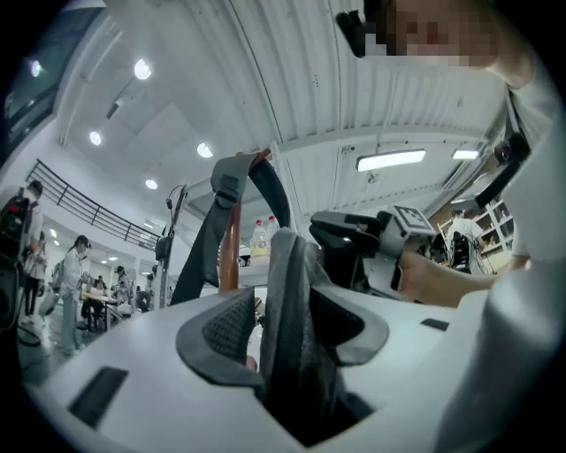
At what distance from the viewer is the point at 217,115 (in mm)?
932

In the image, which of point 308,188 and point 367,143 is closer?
point 367,143

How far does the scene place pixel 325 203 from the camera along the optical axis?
2.767m

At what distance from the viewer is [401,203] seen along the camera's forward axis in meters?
2.780

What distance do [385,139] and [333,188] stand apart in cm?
119.4

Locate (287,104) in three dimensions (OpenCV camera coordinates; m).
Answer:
(0.050, -1.175, 1.035)

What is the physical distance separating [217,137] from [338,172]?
5.793 feet

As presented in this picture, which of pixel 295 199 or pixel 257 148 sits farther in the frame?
pixel 295 199

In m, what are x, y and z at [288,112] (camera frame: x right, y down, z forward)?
(0.061, -1.138, 1.109)

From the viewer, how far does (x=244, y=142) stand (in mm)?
1325

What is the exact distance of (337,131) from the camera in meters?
1.314

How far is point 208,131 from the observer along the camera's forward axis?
1041mm

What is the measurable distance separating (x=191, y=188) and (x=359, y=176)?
8.059ft

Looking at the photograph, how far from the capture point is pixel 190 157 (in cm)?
128.2

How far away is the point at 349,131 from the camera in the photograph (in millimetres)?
1279

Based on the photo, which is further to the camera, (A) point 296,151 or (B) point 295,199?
(B) point 295,199

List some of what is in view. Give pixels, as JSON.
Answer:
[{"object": "pole", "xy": [229, 252]}, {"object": "thick padded strap", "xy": [287, 292]}]

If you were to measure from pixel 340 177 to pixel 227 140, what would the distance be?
5.816 feet
